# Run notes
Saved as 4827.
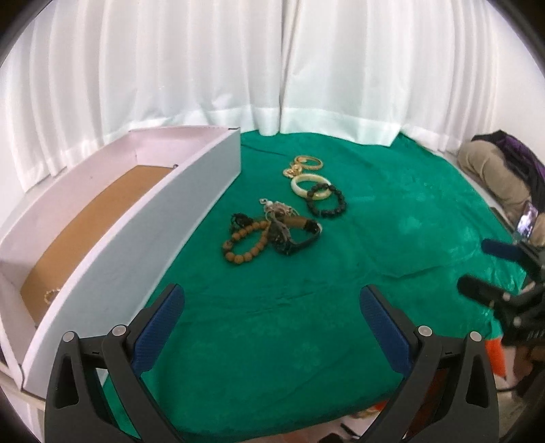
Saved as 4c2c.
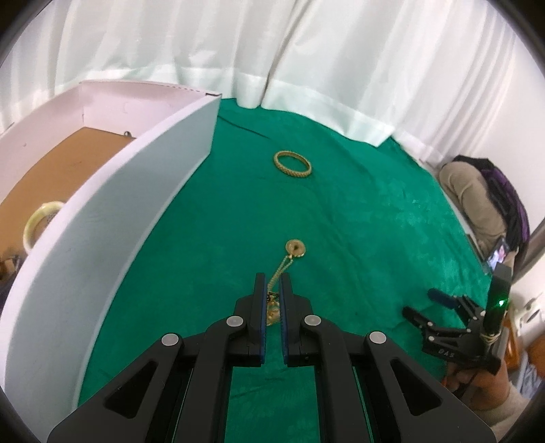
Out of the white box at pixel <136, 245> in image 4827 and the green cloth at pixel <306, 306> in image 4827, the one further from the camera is the green cloth.
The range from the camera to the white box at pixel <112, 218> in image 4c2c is 12 cm.
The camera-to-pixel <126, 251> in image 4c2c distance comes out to 15 cm.
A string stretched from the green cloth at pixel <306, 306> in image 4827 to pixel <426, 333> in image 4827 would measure 16 cm.
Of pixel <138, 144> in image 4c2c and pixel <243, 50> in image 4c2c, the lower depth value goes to pixel <138, 144> in image 4c2c.
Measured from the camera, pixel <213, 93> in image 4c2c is 22 cm away.
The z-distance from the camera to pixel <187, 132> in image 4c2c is 19 cm.
